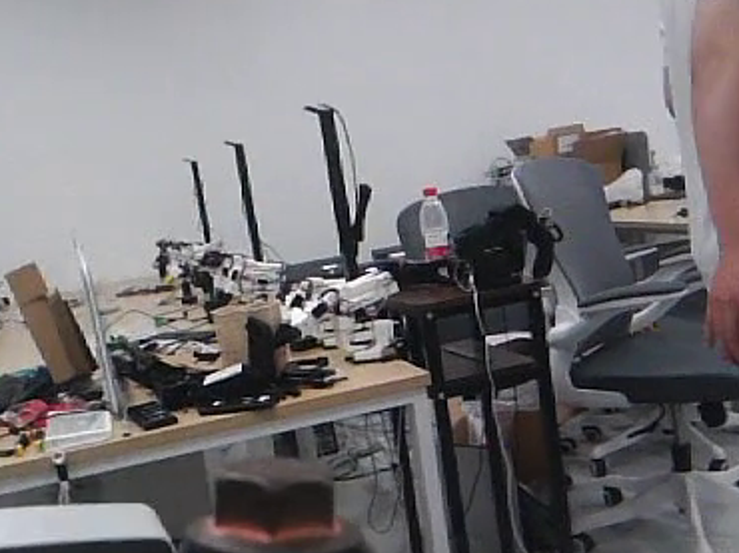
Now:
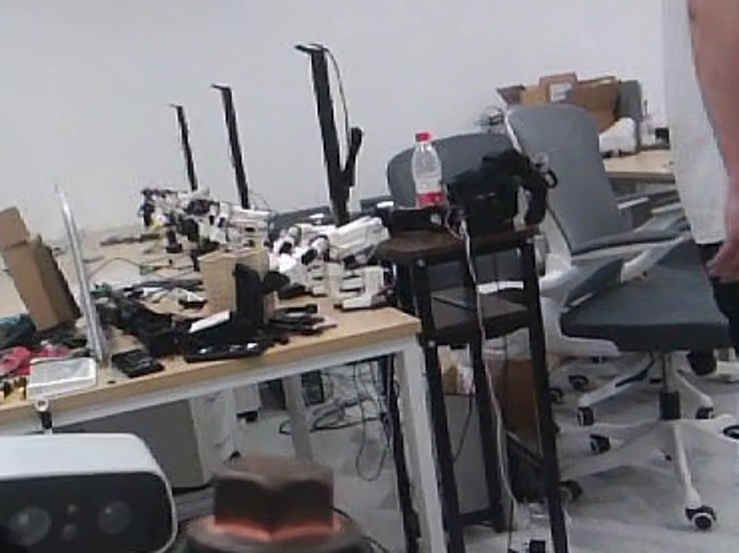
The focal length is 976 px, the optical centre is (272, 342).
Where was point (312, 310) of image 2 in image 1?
[323, 362]
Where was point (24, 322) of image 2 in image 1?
[42, 374]
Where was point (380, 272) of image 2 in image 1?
[390, 325]
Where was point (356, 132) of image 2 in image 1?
[364, 188]
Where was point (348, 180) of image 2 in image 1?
[358, 235]
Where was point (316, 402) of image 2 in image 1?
[329, 452]
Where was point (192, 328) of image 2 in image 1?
[206, 381]
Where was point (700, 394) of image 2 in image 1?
[712, 445]
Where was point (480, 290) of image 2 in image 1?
[489, 342]
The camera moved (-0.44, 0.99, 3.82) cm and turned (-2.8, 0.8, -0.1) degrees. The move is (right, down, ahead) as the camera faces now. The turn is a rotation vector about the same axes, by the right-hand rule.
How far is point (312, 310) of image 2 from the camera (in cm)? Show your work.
Match in image 1: (323, 362)
Lens distortion: small
Corrected for the turn = (323, 362) rotated by (2.8, -0.8, 0.1) degrees = (309, 314)
Disparity in y = 314 - 310 = 4 px, too small to triangulate
Depth ≈ 201.4 cm
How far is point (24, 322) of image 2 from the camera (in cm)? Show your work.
Match in image 1: (42, 374)
Lens distortion: small
Corrected for the turn = (42, 374) rotated by (2.8, -0.8, 0.1) degrees = (28, 326)
Disparity in x = 28 - 24 = 4 px, too small to triangulate
Depth ≈ 223.4 cm
